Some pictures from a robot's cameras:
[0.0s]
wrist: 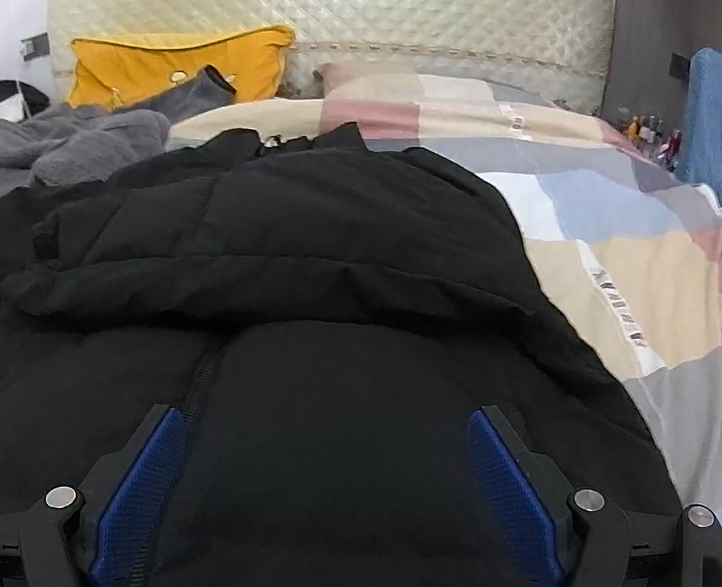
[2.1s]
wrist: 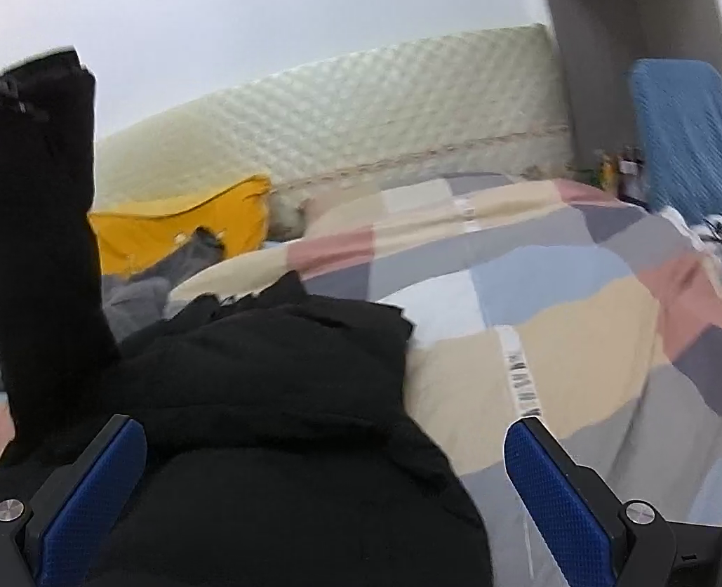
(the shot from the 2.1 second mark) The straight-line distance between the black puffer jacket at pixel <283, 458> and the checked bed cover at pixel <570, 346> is 0.357 m.
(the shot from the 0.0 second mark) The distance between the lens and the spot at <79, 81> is 0.894 m.
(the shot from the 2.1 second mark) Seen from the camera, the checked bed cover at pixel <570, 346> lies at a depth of 0.483 m.
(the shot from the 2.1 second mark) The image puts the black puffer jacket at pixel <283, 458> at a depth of 0.358 m.
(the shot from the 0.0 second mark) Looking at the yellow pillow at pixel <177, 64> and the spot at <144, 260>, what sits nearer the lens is the spot at <144, 260>.
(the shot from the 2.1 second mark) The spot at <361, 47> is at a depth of 1.194 m.
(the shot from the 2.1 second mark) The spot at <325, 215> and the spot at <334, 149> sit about 0.260 m from each other.
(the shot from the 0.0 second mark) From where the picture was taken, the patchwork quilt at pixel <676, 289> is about 0.431 m away.
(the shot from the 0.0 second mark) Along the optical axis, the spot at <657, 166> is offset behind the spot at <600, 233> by 0.255 m.
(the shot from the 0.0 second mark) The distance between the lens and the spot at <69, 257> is 0.298 m.
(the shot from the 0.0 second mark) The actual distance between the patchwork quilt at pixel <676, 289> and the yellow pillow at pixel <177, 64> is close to 1.141 m.
